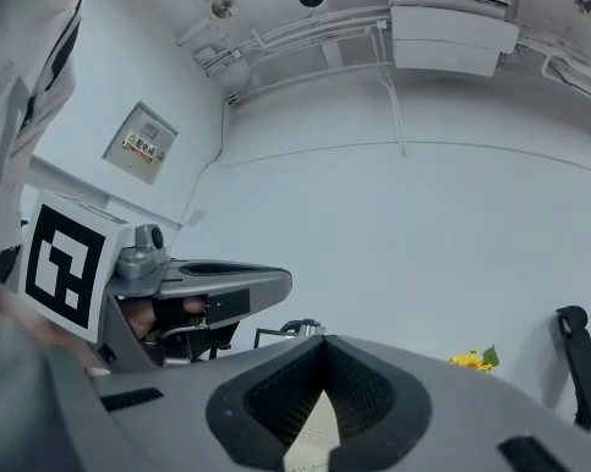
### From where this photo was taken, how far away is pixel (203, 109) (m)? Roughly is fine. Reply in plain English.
It's 1.7 metres away.

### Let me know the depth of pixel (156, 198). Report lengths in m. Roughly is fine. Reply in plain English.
It's roughly 1.4 metres from the lens.

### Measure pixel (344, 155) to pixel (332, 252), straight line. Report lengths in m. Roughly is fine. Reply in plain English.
I get 0.7 metres.

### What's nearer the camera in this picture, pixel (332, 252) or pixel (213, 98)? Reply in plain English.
Pixel (332, 252) sits closer.

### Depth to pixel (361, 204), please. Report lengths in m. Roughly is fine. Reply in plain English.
1.0 metres from the camera.

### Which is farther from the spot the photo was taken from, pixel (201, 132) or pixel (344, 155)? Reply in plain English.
That's pixel (201, 132).

